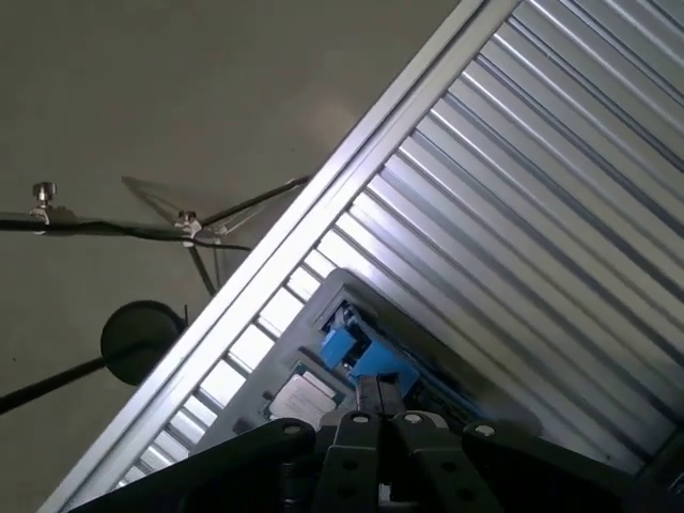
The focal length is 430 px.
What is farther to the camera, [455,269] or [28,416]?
[28,416]

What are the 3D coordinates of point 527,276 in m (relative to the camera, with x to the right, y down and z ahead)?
(0.151, 0.011, 0.342)

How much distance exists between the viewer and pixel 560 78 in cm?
34.0

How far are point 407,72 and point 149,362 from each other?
1028mm

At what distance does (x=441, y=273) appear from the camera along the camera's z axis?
343mm

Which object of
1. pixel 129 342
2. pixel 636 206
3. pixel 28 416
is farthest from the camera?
pixel 28 416

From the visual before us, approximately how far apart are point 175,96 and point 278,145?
31.8 cm

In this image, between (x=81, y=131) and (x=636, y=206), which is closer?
(x=636, y=206)

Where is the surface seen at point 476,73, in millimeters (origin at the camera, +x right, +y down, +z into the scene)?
(109, -154, 342)

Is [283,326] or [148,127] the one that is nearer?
[283,326]

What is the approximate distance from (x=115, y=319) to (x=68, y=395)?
293mm

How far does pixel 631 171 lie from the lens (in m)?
0.340

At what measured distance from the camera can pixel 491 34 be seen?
34.1 cm

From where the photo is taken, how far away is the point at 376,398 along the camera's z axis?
0.464 ft

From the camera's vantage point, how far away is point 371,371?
0.614 feet

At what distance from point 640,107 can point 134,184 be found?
3.790 feet

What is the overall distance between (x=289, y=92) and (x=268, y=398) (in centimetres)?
99.4

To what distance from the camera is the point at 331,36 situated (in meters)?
1.142

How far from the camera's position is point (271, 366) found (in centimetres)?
33.7

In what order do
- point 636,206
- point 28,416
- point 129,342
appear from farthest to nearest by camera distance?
point 28,416
point 129,342
point 636,206

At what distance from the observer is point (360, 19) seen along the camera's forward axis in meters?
1.140

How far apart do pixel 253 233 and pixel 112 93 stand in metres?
0.562

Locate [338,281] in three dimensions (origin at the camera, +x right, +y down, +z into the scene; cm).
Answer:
(-0.3, 1.5, 33.7)
